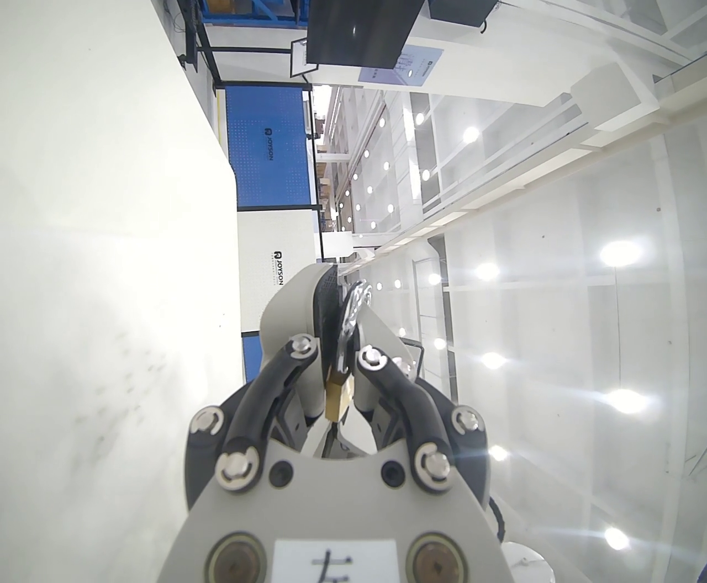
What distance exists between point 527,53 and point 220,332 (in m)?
3.64

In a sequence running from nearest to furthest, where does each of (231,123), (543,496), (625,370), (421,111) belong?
(231,123) → (625,370) → (543,496) → (421,111)

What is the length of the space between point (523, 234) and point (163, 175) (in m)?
5.18

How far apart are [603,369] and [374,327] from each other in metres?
5.08

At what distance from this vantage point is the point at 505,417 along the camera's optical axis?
4.71 meters

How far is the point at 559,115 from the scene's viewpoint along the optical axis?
337.5cm

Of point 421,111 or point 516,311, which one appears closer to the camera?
point 516,311

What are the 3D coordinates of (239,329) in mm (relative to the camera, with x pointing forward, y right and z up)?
(597, -235, -86)

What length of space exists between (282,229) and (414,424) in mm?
3039

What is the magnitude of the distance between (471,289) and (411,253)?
1.86 meters

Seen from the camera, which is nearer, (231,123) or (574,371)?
(231,123)

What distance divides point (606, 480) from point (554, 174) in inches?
181.58

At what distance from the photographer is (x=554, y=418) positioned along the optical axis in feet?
13.22

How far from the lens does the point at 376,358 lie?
90 mm

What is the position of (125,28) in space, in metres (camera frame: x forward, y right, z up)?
(0.175, -0.166, 0.201)

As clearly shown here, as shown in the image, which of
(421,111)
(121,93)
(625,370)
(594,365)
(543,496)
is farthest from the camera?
(421,111)

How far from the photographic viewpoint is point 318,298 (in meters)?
0.11

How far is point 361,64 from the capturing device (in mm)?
2190

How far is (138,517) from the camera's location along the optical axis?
0.587 ft

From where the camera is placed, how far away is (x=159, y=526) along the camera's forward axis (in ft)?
0.68

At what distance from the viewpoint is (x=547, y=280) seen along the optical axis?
158.23 inches

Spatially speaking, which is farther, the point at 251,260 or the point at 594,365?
the point at 594,365

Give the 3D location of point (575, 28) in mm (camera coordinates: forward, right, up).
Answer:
(2270, 2338, 2642)
